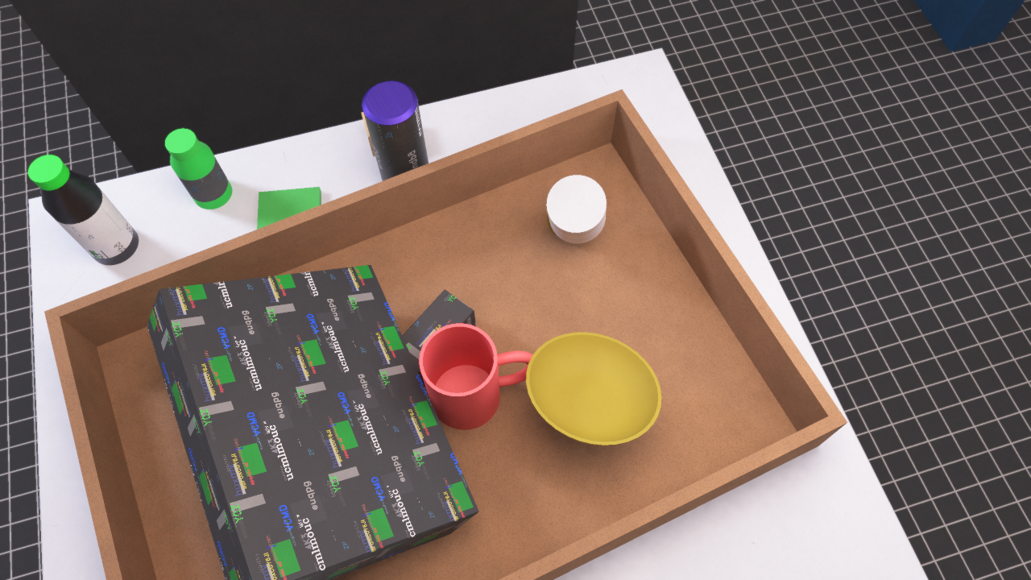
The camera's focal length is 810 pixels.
Tell me how far into the scene pixel (730, 496) sits, measured from the camera.
Answer:
73.2 cm.
Report the point-to-point distance between pixel (730, 496) and the bottle seen at (198, 169).
Answer:
60.6 cm.
Please estimate how far the can seen at (395, 128) lies from the bowl seen at (594, 388).
Answer:
30.7 cm.
Estimate depth: pixel (1003, 144).
Answer:
166.3 cm.
Q: distance between pixel (896, 421) and pixel (18, 337)?
Answer:
158.7 cm.
Tell which is farther away: the bowl seen at (594, 388) or pixel (18, 337).
Answer:
Pixel (18, 337).
Could you estimate how far the bottle seen at (198, 169) is from the camera?
Answer:
81.3 cm.
